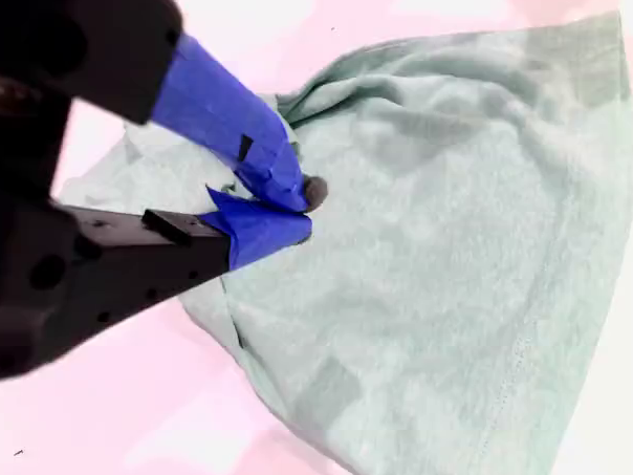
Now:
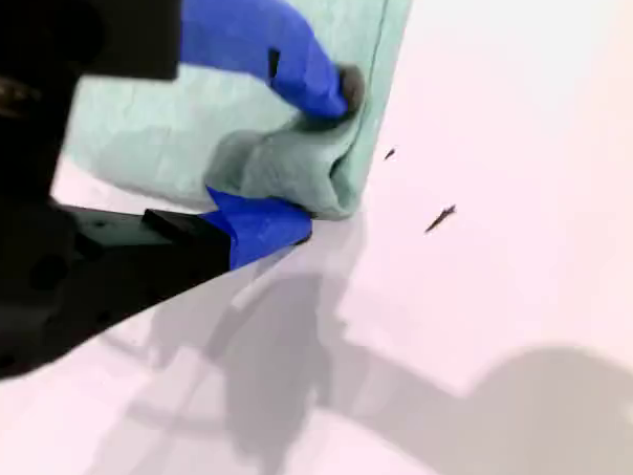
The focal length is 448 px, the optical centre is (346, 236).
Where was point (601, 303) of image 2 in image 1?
out of view
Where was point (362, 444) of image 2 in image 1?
out of view
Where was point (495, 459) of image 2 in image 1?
out of view
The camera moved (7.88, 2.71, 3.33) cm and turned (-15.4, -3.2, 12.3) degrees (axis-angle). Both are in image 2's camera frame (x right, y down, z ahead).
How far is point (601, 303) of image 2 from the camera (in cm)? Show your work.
Same point in image 1: out of view, so can't triangulate
Estimated depth ≈ 9.0 cm
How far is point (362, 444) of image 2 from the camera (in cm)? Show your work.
Same point in image 1: out of view, so can't triangulate
Estimated depth ≈ 10.4 cm
